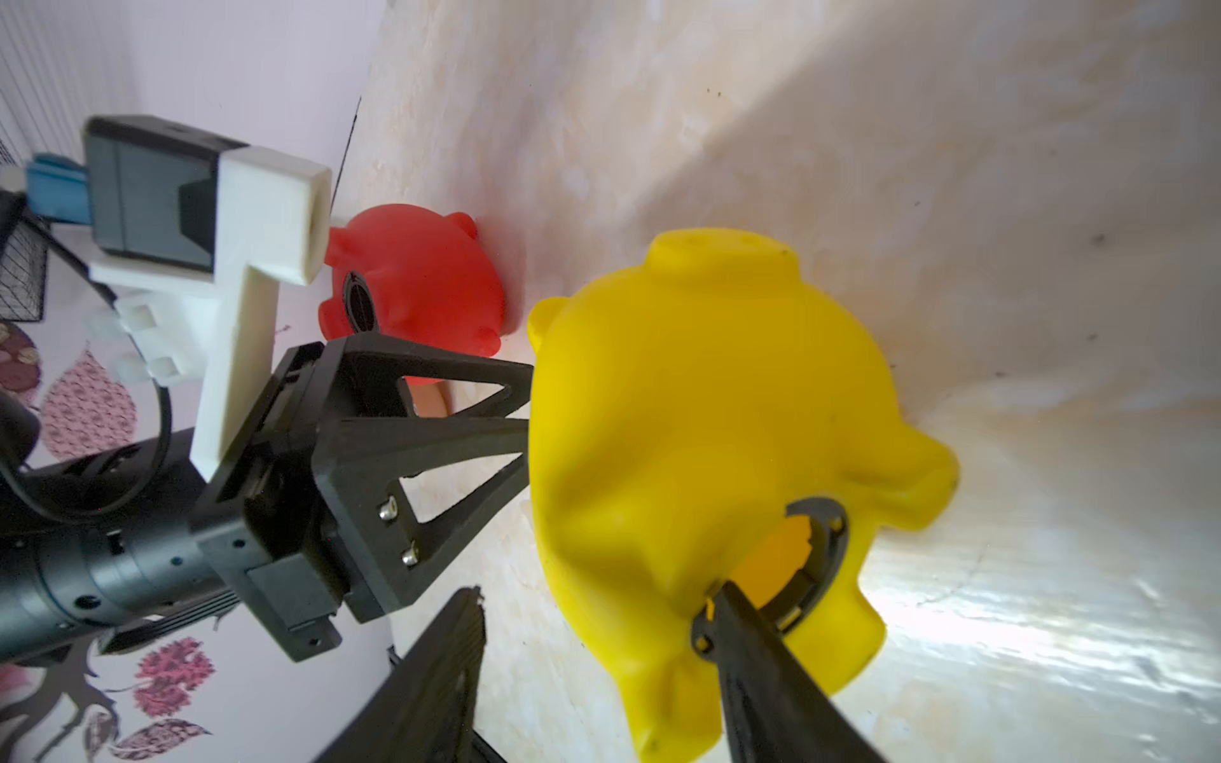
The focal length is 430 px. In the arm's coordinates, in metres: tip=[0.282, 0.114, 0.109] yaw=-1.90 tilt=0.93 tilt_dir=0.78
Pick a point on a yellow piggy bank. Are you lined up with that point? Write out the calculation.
Yellow piggy bank: pixel (646, 517)
Spot straight below the gripper: (597, 610)
Offset right in the image ≈ 0.011 m
Offset up in the image ≈ 0.023 m
Image right, in the arm's axes = (cos(yaw), sin(yaw)) = (cos(-1.90), sin(-1.90)) = (-0.323, -0.946)
Image up, in the arm's axes = (-sin(yaw), cos(yaw)) = (0.946, -0.323)
Move = offset right × image right + offset up × image up = 0.011 × (-0.323, -0.946) + 0.023 × (0.946, -0.323) = (0.018, -0.018) m
New position = tip + move = (0.282, 0.114) + (0.018, -0.018) = (0.300, 0.096) m
Distance to move = √(0.018² + (-0.018)²) = 0.025 m
Lined up (within 0.02 m)? 0.025 ≥ 0.02, so no
